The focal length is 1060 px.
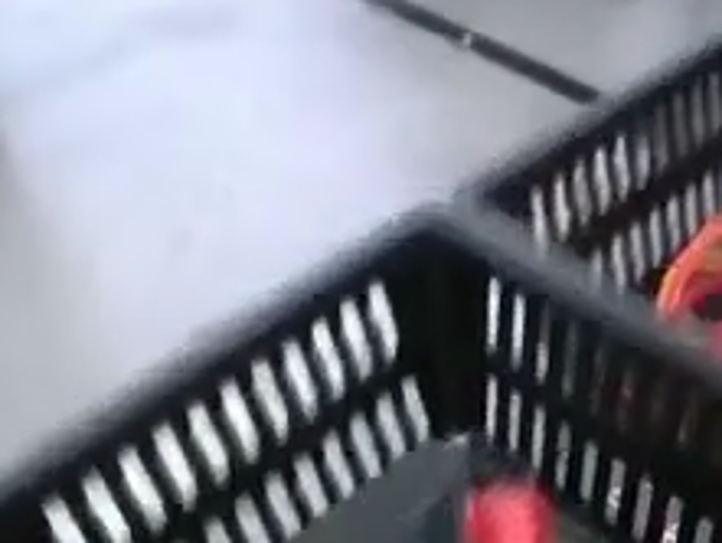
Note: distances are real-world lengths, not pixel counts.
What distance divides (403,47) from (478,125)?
40.6cm

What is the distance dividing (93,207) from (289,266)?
478 millimetres

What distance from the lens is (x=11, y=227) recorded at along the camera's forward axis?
7.225 ft

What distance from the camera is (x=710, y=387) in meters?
0.169

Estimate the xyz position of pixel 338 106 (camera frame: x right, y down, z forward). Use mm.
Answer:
(-38, -357, 2369)

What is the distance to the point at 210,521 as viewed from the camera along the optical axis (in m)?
0.203

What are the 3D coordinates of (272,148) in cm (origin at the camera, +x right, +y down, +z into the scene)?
(-17.0, -25.2, 227.8)

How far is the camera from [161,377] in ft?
0.621

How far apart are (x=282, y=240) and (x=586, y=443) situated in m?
1.832

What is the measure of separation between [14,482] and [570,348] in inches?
3.82

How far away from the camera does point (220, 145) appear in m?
2.323

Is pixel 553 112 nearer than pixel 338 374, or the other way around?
pixel 338 374

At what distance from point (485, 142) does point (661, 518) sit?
6.572ft

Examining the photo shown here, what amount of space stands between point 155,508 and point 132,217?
201.4cm

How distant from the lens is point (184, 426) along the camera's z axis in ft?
0.633

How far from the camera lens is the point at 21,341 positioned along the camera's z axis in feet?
6.299

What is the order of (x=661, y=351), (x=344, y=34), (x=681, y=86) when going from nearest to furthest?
(x=661, y=351) < (x=681, y=86) < (x=344, y=34)

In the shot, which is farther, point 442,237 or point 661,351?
point 442,237

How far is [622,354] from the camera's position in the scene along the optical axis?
184 millimetres

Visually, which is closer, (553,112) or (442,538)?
(442,538)

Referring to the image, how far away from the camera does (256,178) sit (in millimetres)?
2198

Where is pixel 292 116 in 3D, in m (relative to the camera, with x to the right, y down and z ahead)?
(-0.135, -0.333, 2.362)

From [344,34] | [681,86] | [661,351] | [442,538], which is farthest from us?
[344,34]
